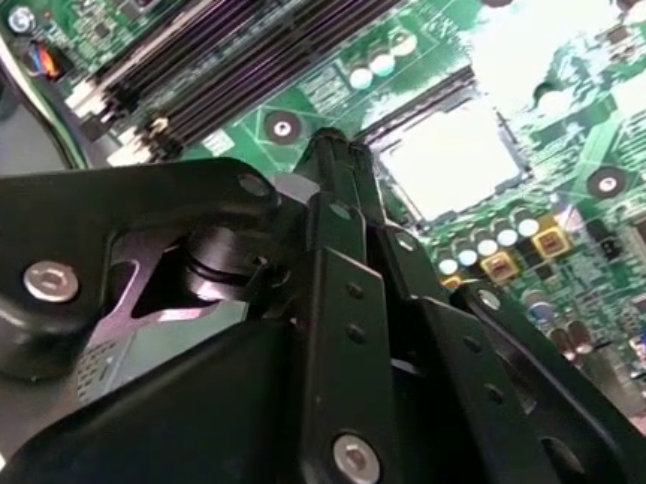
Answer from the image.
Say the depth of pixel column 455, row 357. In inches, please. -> 3.6 inches.
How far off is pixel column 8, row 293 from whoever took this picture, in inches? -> 2.6 inches.
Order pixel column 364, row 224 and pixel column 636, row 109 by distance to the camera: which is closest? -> Pixel column 364, row 224.
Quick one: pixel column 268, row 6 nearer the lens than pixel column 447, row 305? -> No.
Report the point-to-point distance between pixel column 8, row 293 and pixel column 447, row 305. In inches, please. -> 3.0 inches.
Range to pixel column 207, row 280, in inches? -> 4.4 inches.
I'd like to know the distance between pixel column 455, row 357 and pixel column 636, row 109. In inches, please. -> 5.2 inches.
